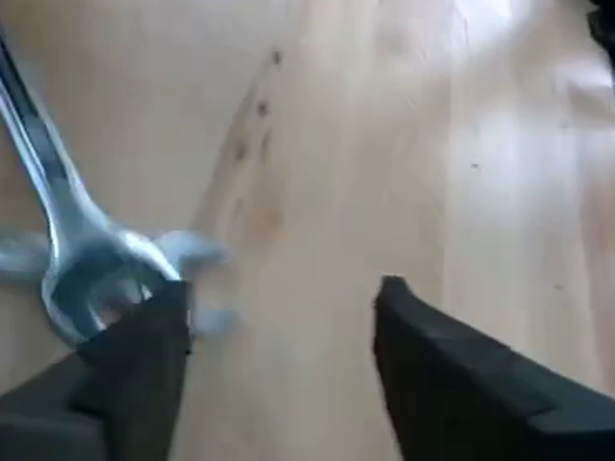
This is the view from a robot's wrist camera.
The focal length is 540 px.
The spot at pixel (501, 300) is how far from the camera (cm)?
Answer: 21.9 cm
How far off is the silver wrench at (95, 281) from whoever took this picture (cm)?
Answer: 12.9 cm
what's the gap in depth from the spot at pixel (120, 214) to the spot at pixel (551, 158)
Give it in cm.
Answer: 14.8 cm
